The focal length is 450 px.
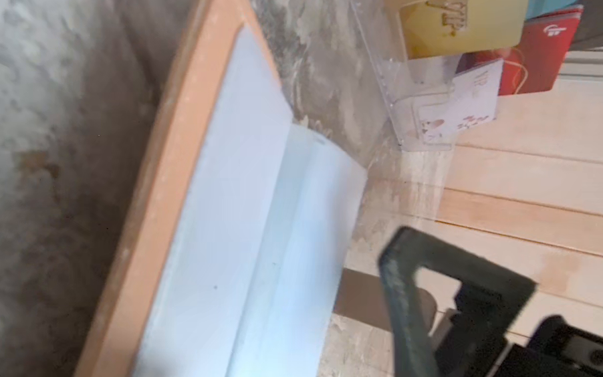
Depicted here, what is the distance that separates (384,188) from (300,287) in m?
0.192

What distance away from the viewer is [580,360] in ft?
0.633

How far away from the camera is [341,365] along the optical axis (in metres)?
0.330

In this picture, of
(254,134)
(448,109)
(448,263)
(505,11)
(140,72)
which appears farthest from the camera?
(448,109)

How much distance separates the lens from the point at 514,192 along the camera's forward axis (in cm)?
82.9

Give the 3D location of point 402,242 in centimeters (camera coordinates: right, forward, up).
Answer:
(3.0, 15.5, -1.7)

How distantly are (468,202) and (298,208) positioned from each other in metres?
0.745

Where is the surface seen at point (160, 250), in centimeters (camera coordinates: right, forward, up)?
(-2.6, 7.8, -1.1)

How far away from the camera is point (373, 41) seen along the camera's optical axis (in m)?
0.229

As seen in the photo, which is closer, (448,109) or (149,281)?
(149,281)

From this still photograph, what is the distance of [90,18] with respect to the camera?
2.82 inches

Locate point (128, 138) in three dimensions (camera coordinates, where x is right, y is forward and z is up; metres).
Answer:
(-0.034, 0.085, 0.009)

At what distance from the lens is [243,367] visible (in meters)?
0.132

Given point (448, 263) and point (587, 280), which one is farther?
point (587, 280)

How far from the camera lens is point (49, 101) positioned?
6.6 cm

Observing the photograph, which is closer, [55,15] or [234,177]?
[55,15]

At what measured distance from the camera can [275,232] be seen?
0.455ft

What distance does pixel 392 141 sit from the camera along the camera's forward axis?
328mm

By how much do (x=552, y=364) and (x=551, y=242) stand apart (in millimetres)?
669

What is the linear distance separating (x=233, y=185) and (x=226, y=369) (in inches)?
2.22

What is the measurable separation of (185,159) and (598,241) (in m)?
0.834

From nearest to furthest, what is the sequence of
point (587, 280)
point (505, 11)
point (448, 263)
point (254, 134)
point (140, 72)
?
point (140, 72), point (254, 134), point (448, 263), point (505, 11), point (587, 280)

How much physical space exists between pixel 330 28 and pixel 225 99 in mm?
98
